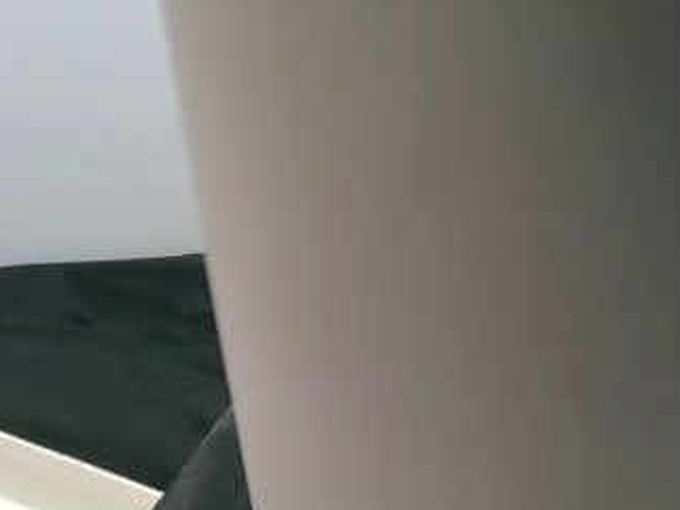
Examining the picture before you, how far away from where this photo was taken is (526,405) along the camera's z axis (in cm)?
5.2

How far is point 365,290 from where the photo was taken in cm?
5.3

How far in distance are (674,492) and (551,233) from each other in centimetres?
2.0

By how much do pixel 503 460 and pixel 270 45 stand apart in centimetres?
2.9

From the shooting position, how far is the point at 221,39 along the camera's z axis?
0.178ft

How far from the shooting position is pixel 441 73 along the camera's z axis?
0.047 meters

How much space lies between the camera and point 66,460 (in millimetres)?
380

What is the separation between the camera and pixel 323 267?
0.054 metres

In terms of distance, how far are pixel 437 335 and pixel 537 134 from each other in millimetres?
13

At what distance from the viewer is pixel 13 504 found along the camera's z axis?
14.17 inches

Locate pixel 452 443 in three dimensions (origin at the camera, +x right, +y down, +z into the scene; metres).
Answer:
(0.007, 0.012, 0.054)

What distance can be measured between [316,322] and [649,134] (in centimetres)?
2.3

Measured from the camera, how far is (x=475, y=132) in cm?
4.8

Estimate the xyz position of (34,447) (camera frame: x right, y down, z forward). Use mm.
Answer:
(-135, 86, 390)

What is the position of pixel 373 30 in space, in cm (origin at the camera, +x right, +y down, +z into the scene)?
(0.2, -1.2, 4.8)

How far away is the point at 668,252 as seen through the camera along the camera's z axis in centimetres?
4.8
